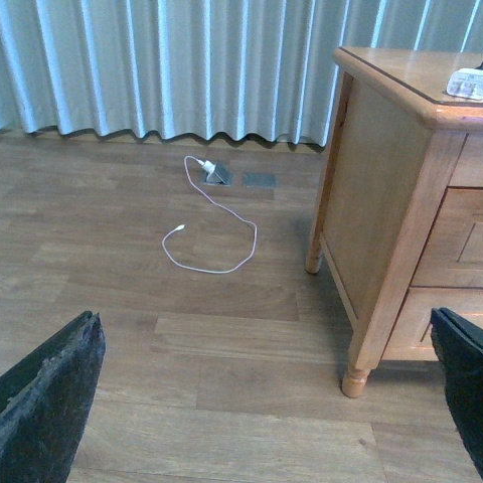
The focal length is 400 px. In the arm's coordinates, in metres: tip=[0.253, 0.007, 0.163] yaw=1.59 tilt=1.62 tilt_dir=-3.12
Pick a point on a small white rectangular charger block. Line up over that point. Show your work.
Small white rectangular charger block: at (471, 85)
Going straight down, the gripper lands: below the picture
Error right in the picture ≈ 0.250 m
Error up in the picture ≈ 0.363 m
Picture right, in the arm's axes = (cos(yaw), sin(yaw)) = (cos(1.59), sin(1.59)) = (-0.019, 1.000)
Picture up, in the arm's axes = (-sin(yaw), cos(yaw)) = (-1.000, -0.019)
Move = error right × picture right + error up × picture up = 0.250 × (-0.019, 1.000) + 0.363 × (-1.000, -0.019) = (-0.368, 0.243) m
Target = tip + move = (0.253, 0.007) + (-0.368, 0.243) = (-0.115, 0.250) m
Distance to move = √((-0.368)² + 0.243²) = 0.441 m
Lined up before moving (within 0.02 m)? 0.441 ≥ 0.02, so no
